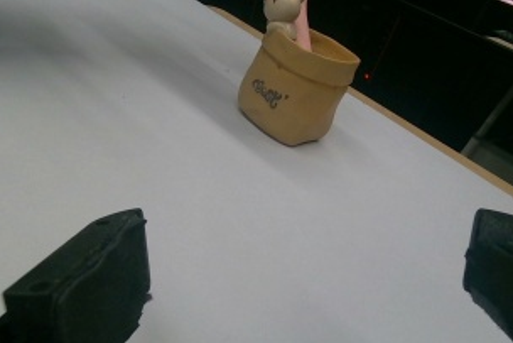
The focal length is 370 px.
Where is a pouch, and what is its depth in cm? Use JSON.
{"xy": [299, 92], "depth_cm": 27.6}
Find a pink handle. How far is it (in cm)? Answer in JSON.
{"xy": [302, 21], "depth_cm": 28.6}
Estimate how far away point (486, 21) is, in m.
1.35
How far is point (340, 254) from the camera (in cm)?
22.0
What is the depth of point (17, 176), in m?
0.19
